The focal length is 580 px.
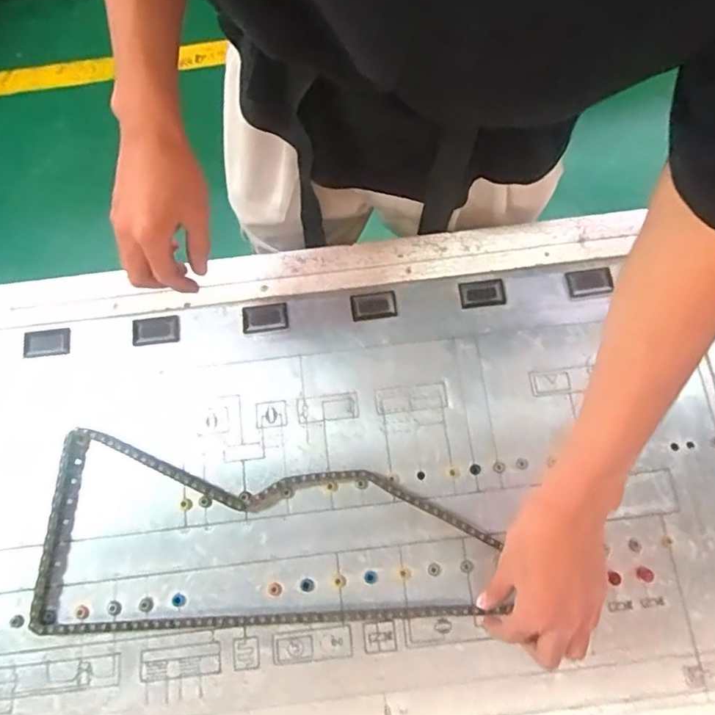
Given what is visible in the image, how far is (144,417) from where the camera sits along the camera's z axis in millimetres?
595

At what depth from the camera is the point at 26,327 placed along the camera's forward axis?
2.042 ft

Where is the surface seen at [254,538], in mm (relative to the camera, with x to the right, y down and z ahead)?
(-99, 174, 562)

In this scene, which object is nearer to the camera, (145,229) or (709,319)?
(709,319)

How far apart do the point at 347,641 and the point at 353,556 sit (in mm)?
73

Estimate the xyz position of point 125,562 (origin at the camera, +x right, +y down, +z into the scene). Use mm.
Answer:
(-222, 196, 559)

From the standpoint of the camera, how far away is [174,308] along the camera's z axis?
62.2cm

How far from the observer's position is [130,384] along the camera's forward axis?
1.986 feet

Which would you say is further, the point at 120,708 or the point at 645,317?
the point at 120,708

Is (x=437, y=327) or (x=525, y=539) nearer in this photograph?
(x=525, y=539)

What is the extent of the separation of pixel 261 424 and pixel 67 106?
1510mm

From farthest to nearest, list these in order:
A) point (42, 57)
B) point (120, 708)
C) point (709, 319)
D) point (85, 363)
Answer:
point (42, 57)
point (85, 363)
point (120, 708)
point (709, 319)

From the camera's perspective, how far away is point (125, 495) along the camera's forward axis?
0.574 metres

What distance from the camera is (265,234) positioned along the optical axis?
0.738m

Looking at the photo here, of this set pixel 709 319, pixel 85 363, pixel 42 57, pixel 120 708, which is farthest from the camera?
pixel 42 57

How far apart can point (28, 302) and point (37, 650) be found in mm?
347

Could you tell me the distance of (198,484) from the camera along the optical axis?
0.564 metres

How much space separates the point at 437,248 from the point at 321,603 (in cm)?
37.8

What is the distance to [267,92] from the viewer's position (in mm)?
516

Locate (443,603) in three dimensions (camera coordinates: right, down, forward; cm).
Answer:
(7.9, 22.6, 53.7)

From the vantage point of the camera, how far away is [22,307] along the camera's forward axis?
0.632 metres

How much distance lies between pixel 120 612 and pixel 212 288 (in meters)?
0.328

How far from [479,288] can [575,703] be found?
39.7 cm
